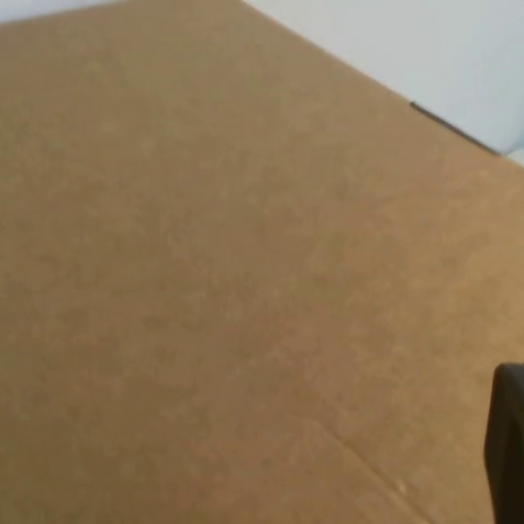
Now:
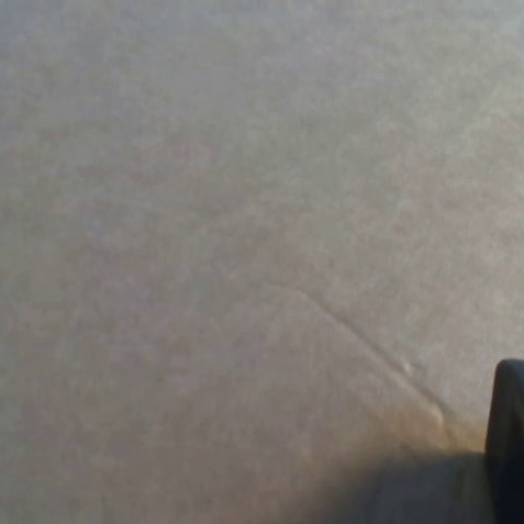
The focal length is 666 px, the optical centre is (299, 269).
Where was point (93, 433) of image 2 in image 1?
out of view
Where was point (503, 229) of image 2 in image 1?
[479, 372]
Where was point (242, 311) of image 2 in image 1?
[268, 437]
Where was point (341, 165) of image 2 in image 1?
[347, 316]
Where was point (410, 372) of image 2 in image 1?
[405, 492]
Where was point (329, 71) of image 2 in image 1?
[336, 239]
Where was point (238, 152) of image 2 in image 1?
[265, 304]
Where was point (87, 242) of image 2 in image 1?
[146, 378]
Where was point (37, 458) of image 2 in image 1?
out of view
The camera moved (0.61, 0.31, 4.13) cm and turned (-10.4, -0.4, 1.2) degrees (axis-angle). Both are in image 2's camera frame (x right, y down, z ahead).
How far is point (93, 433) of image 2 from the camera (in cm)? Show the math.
Match in image 1: out of view, so can't triangulate
Depth by eye ≈ 12.6 cm
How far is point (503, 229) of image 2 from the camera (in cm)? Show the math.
Match in image 1: (479, 372)
Lens distortion: small
With the camera's turn undone = (479, 372) rotated by (10.4, 0.4, -1.2) degrees = (483, 247)
Shift in x = 483 - 503 = -20 px
Pixels from centre = 483 - 299 = 184 px
Depth = (focal length · move right - pixels from centre · move ahead) / shift = (666 · 0.61 - 184 · 4.13) / (-20) = (406.26 - 759.92) / (-20) = -353.66 / (-20) = 17.7 cm
